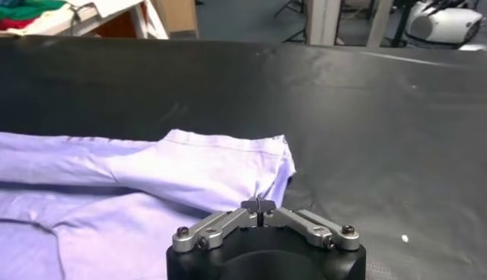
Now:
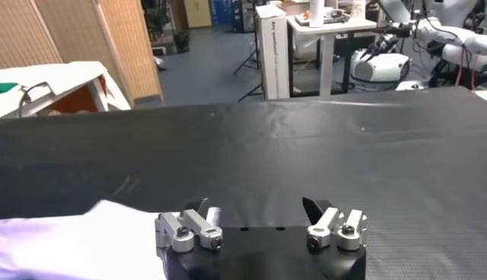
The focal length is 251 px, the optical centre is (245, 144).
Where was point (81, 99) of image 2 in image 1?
[121, 25]
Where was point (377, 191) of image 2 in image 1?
[414, 147]
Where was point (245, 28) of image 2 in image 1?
out of view
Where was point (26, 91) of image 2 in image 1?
[75, 11]
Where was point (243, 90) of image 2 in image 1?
[282, 35]
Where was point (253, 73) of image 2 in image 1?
[295, 17]
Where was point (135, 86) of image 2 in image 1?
[172, 18]
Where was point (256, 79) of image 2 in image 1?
[297, 24]
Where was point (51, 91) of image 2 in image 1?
[98, 13]
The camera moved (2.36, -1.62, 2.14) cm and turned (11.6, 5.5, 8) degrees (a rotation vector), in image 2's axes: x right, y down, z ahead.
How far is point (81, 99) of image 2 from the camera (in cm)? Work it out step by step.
In image 1: (121, 25)
Lens distortion: small
With the camera's turn undone = (121, 25) rotated by (-11.6, -5.5, -8) degrees = (87, 97)
Shift in x = 87 − 81 = 6 px, too small to triangulate
Depth ≈ 118.8 cm
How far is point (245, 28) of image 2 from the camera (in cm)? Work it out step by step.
In image 1: out of view, so can't triangulate
Depth ≈ 557.6 cm
